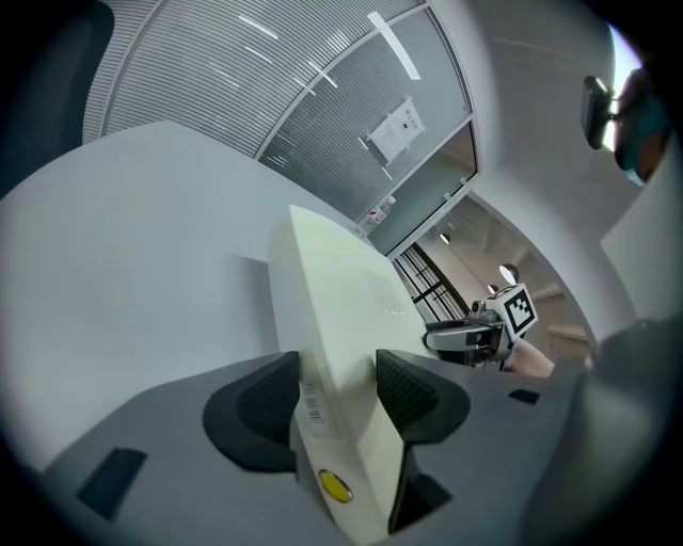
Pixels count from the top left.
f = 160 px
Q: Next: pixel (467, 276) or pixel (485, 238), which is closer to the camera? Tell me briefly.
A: Pixel (485, 238) is nearer.
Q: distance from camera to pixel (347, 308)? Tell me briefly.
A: I'd estimate 0.4 feet.
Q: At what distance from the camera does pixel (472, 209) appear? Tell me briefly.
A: It's 7.5 feet away.
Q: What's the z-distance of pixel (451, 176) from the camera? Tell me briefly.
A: About 5.2 feet from the camera.
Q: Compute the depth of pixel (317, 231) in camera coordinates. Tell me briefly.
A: Looks like 0.5 feet.
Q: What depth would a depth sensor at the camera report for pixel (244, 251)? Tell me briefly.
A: Depth: 0.7 feet.
